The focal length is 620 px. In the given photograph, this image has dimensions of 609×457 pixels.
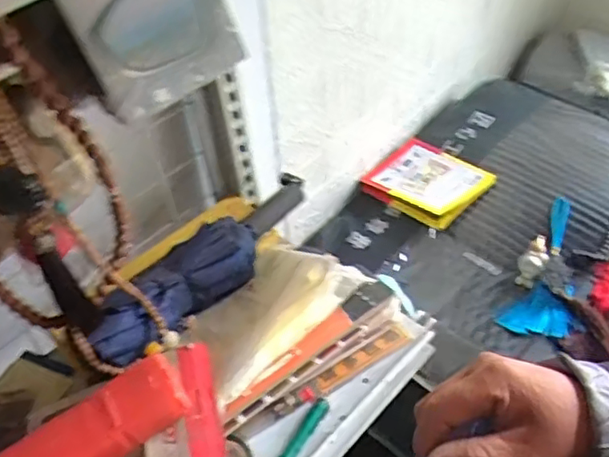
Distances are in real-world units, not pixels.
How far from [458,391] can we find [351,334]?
27.0 centimetres

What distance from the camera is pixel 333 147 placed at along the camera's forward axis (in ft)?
3.512

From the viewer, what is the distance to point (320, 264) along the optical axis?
0.661 meters

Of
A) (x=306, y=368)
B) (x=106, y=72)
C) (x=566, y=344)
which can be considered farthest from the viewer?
(x=566, y=344)

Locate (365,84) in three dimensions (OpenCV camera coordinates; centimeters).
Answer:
(10.4, -24.5, 105.7)

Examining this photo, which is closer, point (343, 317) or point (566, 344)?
point (343, 317)

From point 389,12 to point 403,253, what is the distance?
1.291ft

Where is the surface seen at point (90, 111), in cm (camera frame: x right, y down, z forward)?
(-19.8, -10.8, 57.6)

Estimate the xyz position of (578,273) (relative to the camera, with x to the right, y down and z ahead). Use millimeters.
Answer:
(417, 69, 944)

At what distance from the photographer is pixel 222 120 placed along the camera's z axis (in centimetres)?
72.3

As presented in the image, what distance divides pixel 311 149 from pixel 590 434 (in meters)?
0.715

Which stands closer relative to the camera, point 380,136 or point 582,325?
point 582,325

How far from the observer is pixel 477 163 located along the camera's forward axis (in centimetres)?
112.7

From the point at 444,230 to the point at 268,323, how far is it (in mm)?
521

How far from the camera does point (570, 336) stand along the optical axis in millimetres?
893

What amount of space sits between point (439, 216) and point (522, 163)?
0.180 meters

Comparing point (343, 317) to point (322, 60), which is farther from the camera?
point (322, 60)

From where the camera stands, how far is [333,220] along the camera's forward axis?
3.779 ft

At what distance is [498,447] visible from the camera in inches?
14.87

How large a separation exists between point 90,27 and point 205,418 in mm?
345

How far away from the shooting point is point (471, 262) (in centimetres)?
101.8

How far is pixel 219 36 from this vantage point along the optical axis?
1.678 ft

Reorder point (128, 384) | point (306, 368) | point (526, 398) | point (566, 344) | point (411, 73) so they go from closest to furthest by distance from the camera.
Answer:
1. point (526, 398)
2. point (128, 384)
3. point (306, 368)
4. point (566, 344)
5. point (411, 73)
